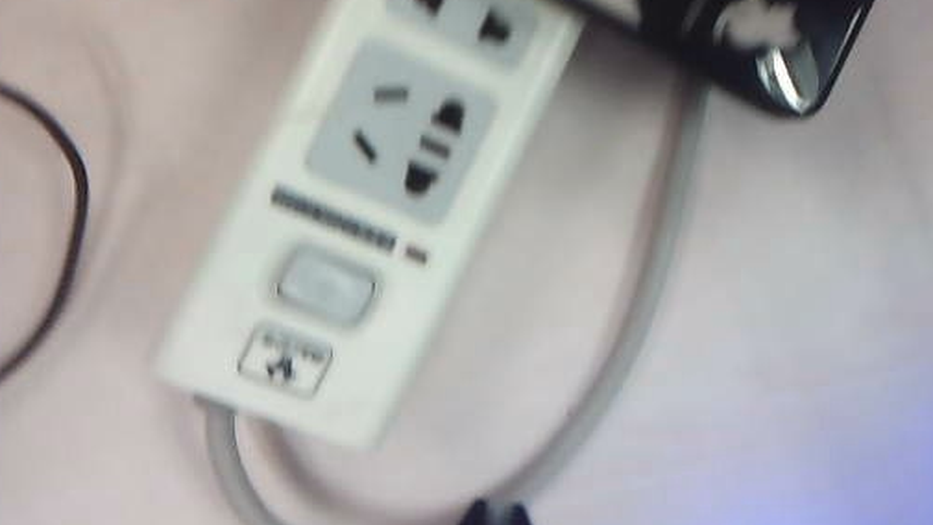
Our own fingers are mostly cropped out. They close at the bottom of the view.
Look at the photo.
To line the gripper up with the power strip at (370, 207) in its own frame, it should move 40 mm to the left and 20 mm down.
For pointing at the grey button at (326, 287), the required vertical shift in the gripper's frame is down.
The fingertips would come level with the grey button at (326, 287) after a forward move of 92 mm.
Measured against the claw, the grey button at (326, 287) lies left.
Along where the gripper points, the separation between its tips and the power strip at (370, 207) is 102 mm.
